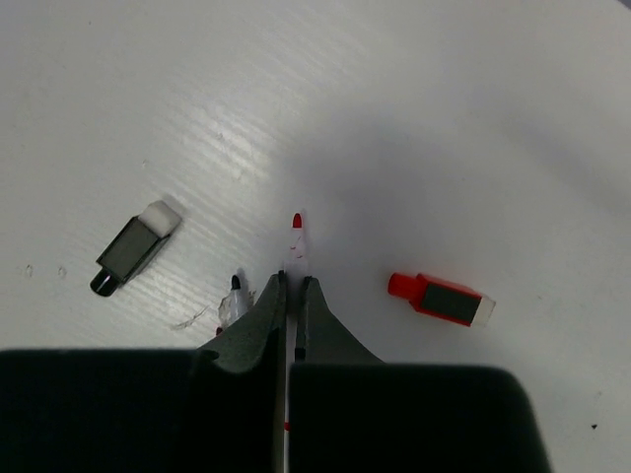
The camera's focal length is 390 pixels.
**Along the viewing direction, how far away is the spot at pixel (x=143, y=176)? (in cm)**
14.6 centimeters.

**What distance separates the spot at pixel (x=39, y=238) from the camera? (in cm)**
14.8 centimeters.

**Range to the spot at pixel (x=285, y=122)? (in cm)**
14.4 centimeters.

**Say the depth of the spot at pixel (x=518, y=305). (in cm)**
15.9 centimeters.

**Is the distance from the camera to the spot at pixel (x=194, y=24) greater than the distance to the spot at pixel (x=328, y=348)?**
Yes.

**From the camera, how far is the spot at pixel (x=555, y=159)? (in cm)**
15.0 centimeters.

